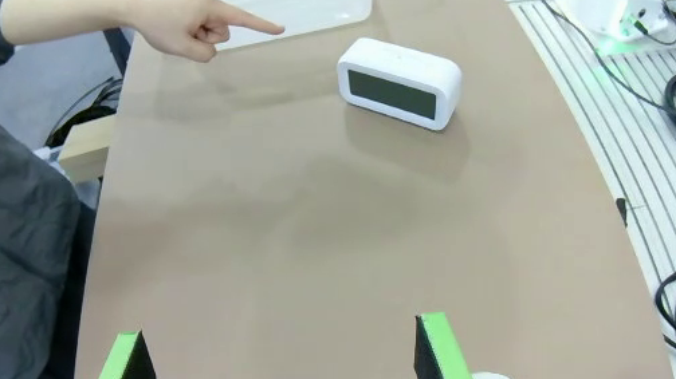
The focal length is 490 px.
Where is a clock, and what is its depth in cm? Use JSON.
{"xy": [409, 85], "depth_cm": 50.3}
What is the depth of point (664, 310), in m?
0.46
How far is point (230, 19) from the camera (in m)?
0.49
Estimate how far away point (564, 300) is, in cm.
40.0
